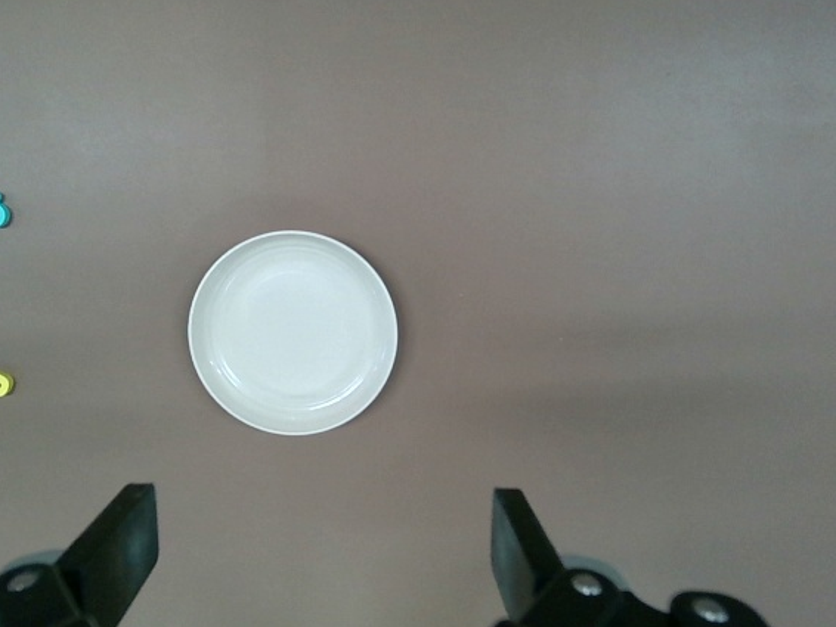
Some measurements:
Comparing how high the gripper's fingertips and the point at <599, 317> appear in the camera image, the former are lower.
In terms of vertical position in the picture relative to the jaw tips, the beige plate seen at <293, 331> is further up.
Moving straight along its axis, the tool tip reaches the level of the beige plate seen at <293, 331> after 39.6 centimeters.
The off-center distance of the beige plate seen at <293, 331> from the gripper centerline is 5.8 centimeters to the left.
